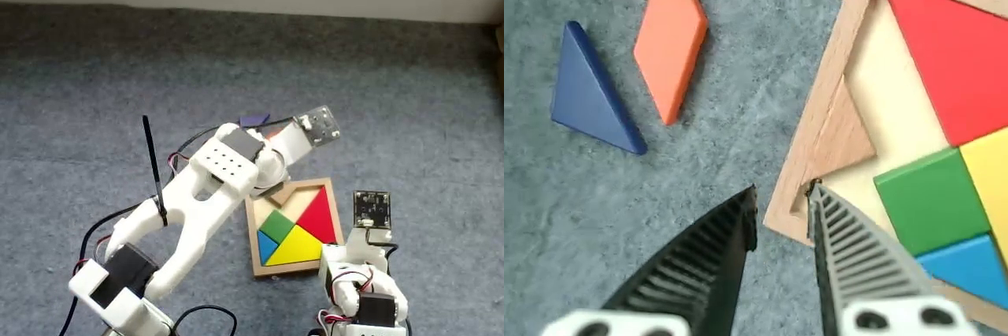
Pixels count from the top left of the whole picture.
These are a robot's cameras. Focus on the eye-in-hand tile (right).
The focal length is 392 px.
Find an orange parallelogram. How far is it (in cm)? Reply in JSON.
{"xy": [672, 31], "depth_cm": 16.8}
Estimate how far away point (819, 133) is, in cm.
16.6
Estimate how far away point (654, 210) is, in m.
0.193
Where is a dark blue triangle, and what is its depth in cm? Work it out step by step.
Position in the image: (588, 92)
Endpoints: (551, 116), (613, 84)
Size in pixels = √((613 − 551)² + (116 − 84)²) = 70 px
Real size ≈ 3.4 cm
Distance from the camera = focal length × real size / size in pixels = 392 × 3.4 / 70 = 19.0 cm
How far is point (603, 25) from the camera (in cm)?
18.4
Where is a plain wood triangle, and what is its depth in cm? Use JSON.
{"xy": [841, 140], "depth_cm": 16.8}
